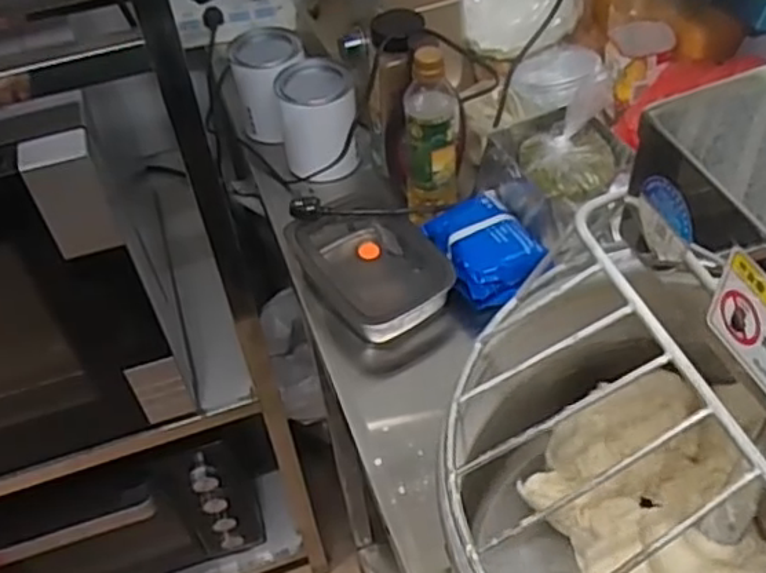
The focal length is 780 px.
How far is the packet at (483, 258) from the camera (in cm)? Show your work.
Edge pixels: (441, 212), (515, 294)
True size ≈ 12.5 cm
Size in the image = √((515 - 441)² + (294 - 212)²) = 110 px
Distance = focal length × true size / size in the image = 780 × 12.5 / 110 = 88.6 cm
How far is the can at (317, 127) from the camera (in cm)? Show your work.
Edge pixels: (308, 58), (331, 181)
True size ≈ 16.0 cm
Size in the image = √((331 - 308)² + (181 - 58)²) = 125 px
Distance = focal length × true size / size in the image = 780 × 16.0 / 125 = 99.8 cm
